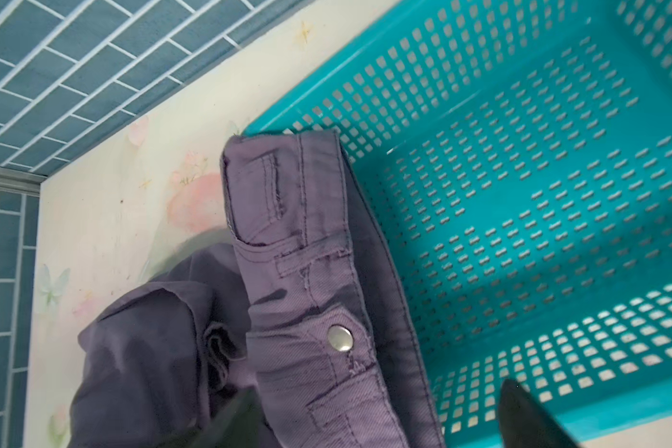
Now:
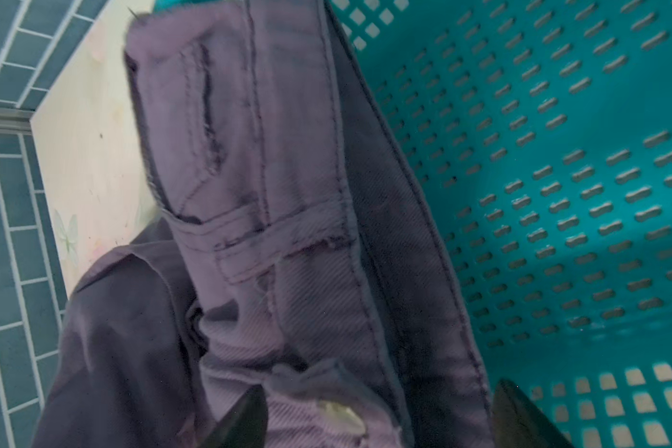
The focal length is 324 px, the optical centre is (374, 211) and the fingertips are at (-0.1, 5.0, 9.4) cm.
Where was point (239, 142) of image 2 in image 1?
[293, 204]
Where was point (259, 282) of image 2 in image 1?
[301, 272]
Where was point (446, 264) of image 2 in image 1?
[397, 281]
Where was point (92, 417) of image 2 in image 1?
[122, 407]
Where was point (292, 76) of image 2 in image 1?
[323, 175]
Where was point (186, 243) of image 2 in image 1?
[250, 259]
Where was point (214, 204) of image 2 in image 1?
[276, 235]
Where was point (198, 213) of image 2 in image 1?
[265, 240]
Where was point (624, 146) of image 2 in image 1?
[493, 227]
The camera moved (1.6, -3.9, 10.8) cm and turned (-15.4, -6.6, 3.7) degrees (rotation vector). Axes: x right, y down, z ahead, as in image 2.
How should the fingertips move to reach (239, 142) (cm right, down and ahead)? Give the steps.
Same point in image 1: (293, 204)
Lens distortion: small
With the camera's turn undone = (293, 204) rotated by (15.4, 6.6, -3.7) degrees = (326, 120)
Shift in x = 326 - 239 = 87 px
Pixels from centre = 326 - 374 = -48 px
Depth = (focal length × move right - pixels from centre × move ahead) / shift = (324 × 1.6 - (-48) × 10.8) / 87 = (518.4 - (-518.4)) / 87 = 1036.8 / 87 = 11.9 cm
Right of the camera ≈ -5.0 cm
Down from the camera ≈ -2.4 cm
From the fingertips = (right, down, depth) - fingertips = (-5.0, -2.4, 11.9) - (-0.1, 5.0, 9.4) = (-4.9, -7.4, 2.5) cm
Between the fingers? no
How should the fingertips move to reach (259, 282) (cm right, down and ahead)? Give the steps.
Same point in image 1: (301, 272)
Lens distortion: small
With the camera's turn undone = (301, 272) rotated by (15.4, 6.6, -3.7) degrees = (342, 187)
Shift in y = 187 - 282 = -95 px
Pixels from centre = 187 - 211 = -24 px
Depth = (focal length × move down - pixels from centre × move ahead) / shift = (324 × (-3.9) - (-24) × 10.8) / (-95) = (-1263.6 - (-259.2)) / (-95) = -1004.4 / (-95) = 10.6 cm
Right of the camera = (x - centre x) × depth / focal length = (259 - 374) × 10.6 / 324 = -3.8 cm
Down from the camera = (y - centre y) × depth / focal length = (282 - 211) × 10.6 / 324 = 2.3 cm
From the fingertips = (right, down, depth) - fingertips = (-3.8, 2.3, 10.6) - (-0.1, 5.0, 9.4) = (-3.7, -2.7, 1.2) cm
Between the fingers? no
